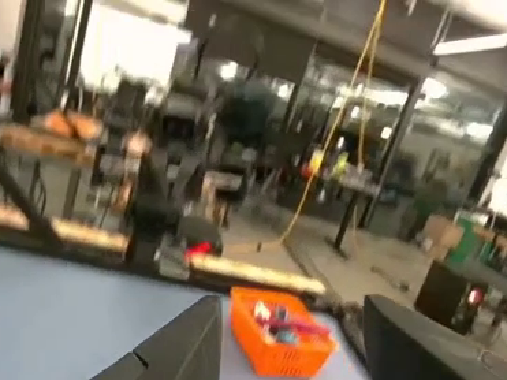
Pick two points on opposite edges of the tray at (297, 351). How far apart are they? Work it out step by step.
Actual span ≈ 14.7 cm
Edge pixels: (231, 330), (330, 335)
Span in pixels = sqrt((330 - 231)^2 + (335 - 330)^2) = 99 px
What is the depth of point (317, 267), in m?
4.084
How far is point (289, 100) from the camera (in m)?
4.662
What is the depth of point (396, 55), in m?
4.659
